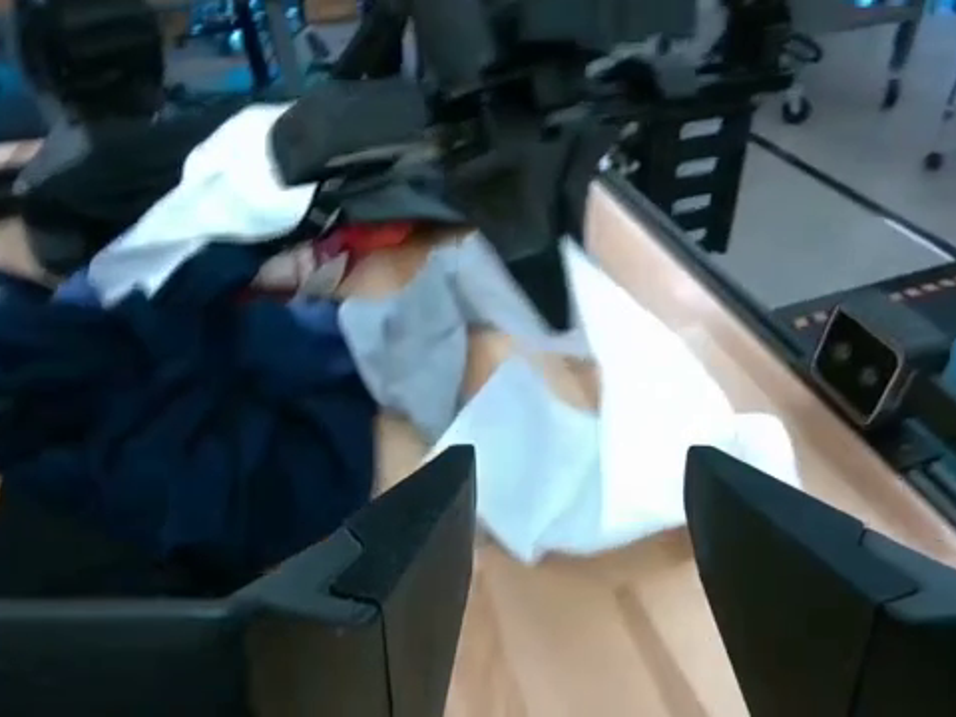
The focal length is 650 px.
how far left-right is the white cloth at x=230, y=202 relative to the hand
left: 17.2 cm
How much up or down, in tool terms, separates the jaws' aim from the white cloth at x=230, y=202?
up: 1.9 cm
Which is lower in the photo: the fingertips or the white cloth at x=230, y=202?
the fingertips
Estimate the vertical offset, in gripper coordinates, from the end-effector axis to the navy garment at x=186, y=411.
down: 5.2 cm
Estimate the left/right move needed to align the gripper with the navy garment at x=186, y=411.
left: 14.9 cm
